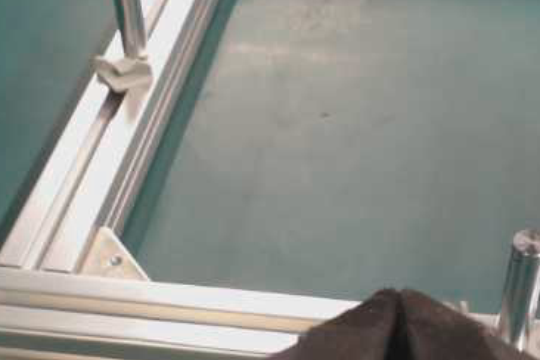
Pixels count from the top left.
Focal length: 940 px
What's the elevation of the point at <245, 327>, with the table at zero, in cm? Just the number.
1.9
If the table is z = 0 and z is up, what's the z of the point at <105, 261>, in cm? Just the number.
2.1
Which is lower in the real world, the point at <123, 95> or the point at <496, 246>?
point at <496, 246>
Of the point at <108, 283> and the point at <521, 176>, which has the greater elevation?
point at <108, 283>
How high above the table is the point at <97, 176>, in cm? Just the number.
2.6
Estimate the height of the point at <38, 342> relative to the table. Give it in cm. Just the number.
2.2
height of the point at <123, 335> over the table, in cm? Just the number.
2.6
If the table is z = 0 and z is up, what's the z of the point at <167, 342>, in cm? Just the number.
2.5
